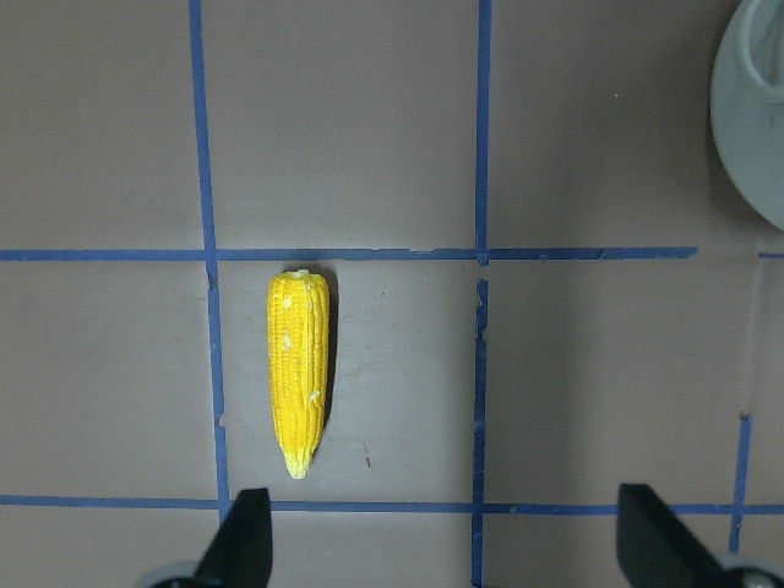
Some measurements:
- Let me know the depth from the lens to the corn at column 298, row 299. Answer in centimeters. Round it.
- Maybe 47 cm.
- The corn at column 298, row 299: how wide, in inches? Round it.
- Just about 2 in.
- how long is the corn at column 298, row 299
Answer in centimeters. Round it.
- I'd guess 19 cm.
